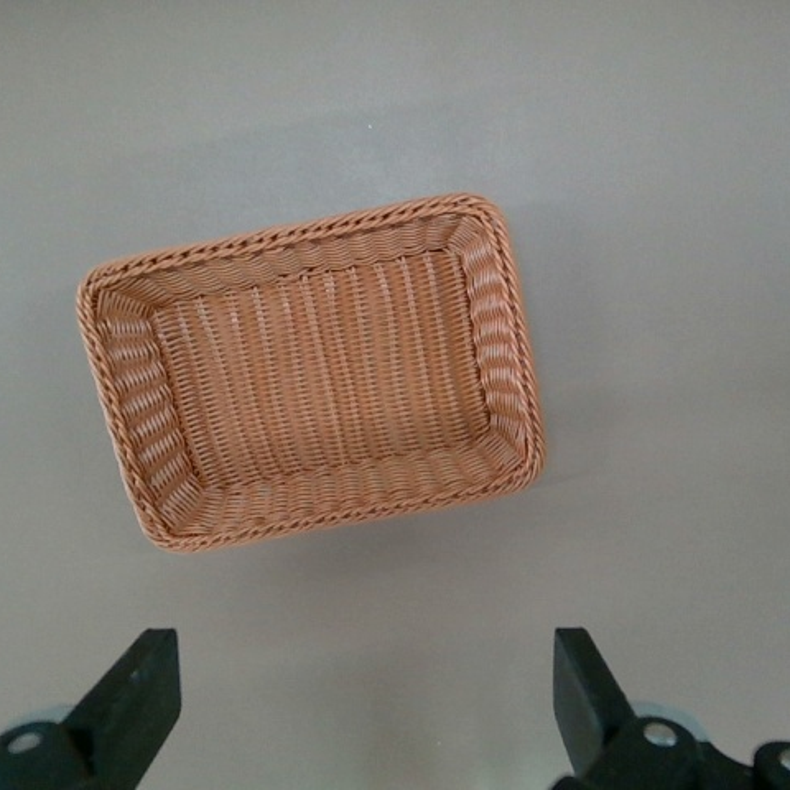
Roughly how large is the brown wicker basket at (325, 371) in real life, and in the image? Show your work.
Physical size ≈ 33.9 cm
Opposite edges: (106, 415), (526, 334)
Size in the image = √((526 - 106)² + (415 - 334)²) = 428 px
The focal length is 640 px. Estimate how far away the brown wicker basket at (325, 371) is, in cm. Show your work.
Distance from the camera = focal length · physical size / size in the image = 640 · 33.9 / 428 = 50.7 cm
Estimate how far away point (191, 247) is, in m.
0.487
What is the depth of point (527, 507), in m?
0.587
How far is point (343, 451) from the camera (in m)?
0.575
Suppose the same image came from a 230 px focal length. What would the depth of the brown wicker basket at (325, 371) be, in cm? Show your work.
Distance from the camera = focal length · physical size / size in the image = 230 · 33.9 / 428 = 18.2 cm
